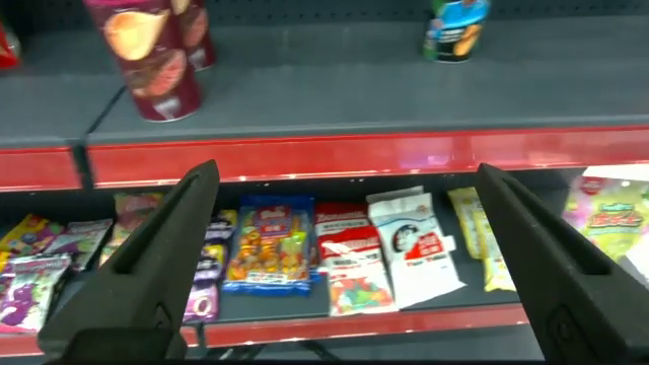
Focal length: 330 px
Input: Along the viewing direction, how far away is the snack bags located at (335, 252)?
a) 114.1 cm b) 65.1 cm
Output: b
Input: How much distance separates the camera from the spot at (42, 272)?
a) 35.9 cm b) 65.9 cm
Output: b
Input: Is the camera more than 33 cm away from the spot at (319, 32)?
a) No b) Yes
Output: b
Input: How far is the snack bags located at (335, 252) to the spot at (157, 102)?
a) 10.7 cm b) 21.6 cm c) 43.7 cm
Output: c
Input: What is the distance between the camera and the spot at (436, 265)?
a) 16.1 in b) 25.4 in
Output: b
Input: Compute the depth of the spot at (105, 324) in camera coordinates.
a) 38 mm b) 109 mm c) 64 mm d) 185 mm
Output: c
